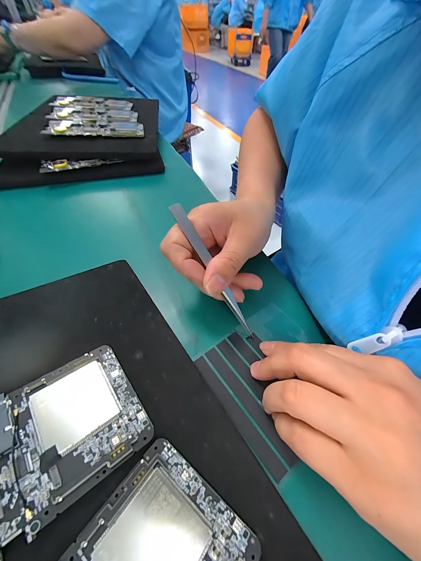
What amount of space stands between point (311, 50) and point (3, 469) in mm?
370

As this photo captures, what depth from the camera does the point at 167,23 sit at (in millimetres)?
730

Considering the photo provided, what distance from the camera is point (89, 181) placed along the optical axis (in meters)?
0.342

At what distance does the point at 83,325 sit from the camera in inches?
7.15

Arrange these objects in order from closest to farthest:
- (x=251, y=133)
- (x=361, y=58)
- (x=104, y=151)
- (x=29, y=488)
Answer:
1. (x=29, y=488)
2. (x=361, y=58)
3. (x=251, y=133)
4. (x=104, y=151)

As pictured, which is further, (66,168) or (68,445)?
(66,168)

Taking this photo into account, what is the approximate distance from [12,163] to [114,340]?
343 millimetres

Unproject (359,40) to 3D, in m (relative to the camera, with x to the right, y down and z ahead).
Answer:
(0.096, -0.155, 0.146)

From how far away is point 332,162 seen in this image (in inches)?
7.41

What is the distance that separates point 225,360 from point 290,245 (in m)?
0.132

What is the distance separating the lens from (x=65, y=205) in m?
0.336

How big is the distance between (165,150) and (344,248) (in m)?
0.343

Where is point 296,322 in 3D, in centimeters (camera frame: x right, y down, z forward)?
(7.8, 3.9, 20.7)

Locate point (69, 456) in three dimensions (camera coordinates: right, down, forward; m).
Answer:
(-0.078, 0.097, 0.125)

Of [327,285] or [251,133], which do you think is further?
[251,133]

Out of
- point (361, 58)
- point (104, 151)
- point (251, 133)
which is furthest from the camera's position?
point (104, 151)

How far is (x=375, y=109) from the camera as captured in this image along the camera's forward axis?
0.516 ft

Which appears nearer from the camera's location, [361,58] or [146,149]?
[361,58]

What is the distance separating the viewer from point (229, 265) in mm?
171

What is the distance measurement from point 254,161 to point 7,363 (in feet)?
0.989

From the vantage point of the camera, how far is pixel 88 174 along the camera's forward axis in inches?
13.39

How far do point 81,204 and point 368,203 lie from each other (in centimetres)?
36.1

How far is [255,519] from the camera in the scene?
0.392 feet
